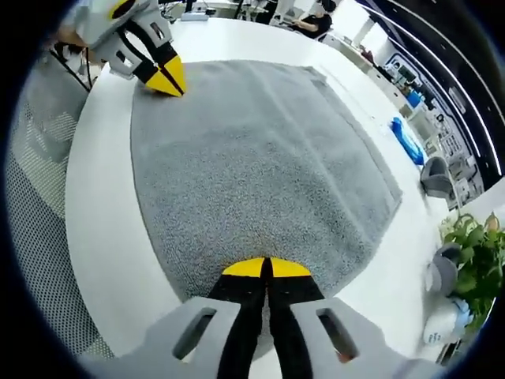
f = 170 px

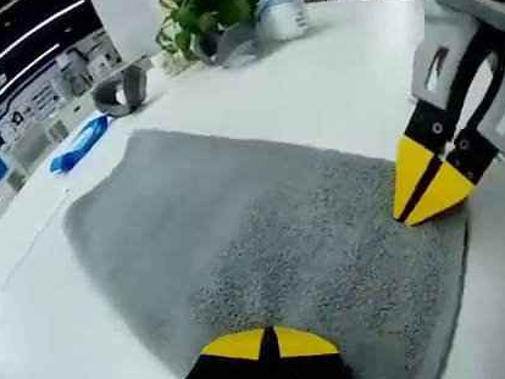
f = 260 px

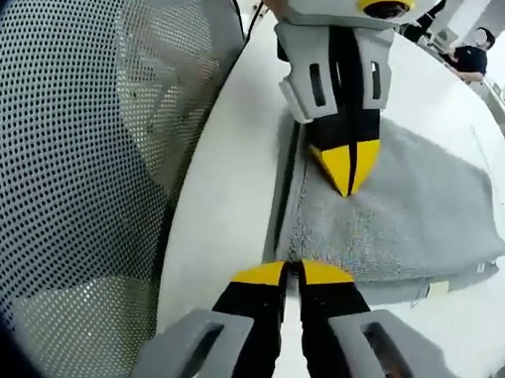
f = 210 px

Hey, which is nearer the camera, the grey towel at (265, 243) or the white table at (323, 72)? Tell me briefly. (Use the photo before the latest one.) Should be the grey towel.
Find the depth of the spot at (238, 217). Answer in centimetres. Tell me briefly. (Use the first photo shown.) Roughly 13 centimetres from the viewpoint.
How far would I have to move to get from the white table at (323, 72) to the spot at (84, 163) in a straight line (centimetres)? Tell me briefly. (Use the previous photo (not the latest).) Just about 46 centimetres.
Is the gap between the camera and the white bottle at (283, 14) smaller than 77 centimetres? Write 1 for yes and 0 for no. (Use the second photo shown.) 1
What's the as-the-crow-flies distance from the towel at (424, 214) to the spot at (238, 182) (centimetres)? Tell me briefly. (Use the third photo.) Around 18 centimetres, point to point.
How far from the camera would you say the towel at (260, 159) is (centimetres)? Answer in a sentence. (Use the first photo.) I'd say 16 centimetres.
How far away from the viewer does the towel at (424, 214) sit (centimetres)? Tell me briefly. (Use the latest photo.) Roughly 16 centimetres.
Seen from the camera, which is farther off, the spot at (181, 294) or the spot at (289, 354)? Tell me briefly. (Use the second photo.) Looks like the spot at (181, 294).
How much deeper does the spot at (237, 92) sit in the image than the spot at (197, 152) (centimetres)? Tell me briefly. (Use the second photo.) Roughly 12 centimetres.
